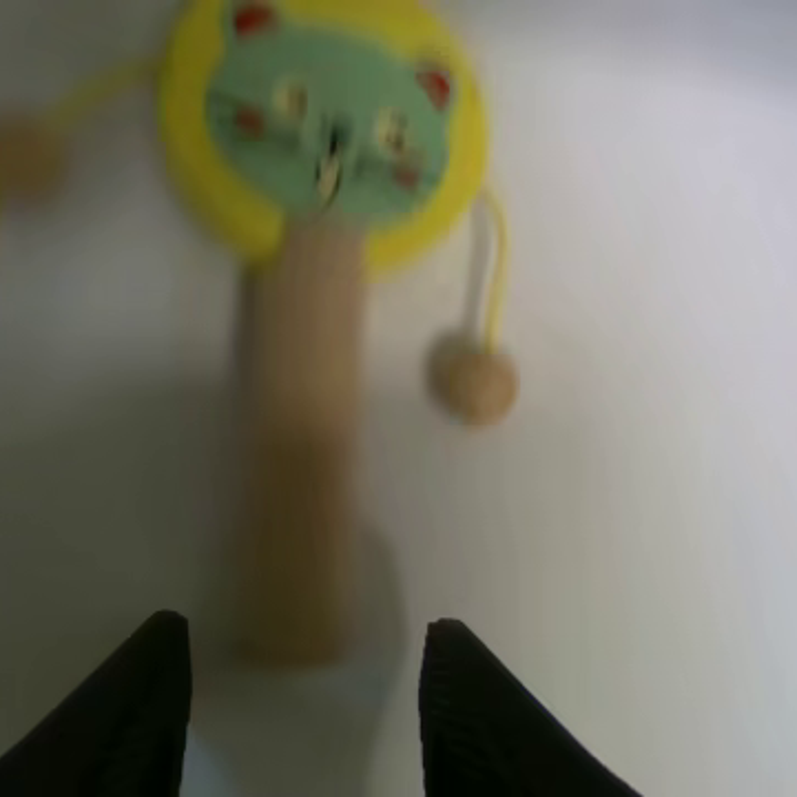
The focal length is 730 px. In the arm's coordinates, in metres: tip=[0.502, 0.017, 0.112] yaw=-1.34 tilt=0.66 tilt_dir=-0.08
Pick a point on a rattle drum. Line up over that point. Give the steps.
Rattle drum: at (313, 133)
Spot straight below the gripper: (271, 601)
Offset right in the picture ≈ 0.005 m
Offset up in the picture ≈ 0.082 m
Picture right, in the arm's axes = (cos(yaw), sin(yaw)) = (cos(-1.34), sin(-1.34)) = (0.229, -0.973)
Picture up, in the arm's axes = (-sin(yaw), cos(yaw)) = (0.973, 0.229)
Move = offset right * picture right + offset up * picture up = 0.005 * (0.229, -0.973) + 0.082 * (0.973, 0.229) = (0.081, 0.014) m
Goal = tip + move = (0.502, 0.017) + (0.081, 0.014) = (0.583, 0.031) m
Distance to move = sqrt(0.081^2 + 0.014^2) = 0.082 m
Already lined up (within 0.02 m)? 0.082 >= 0.02, so no
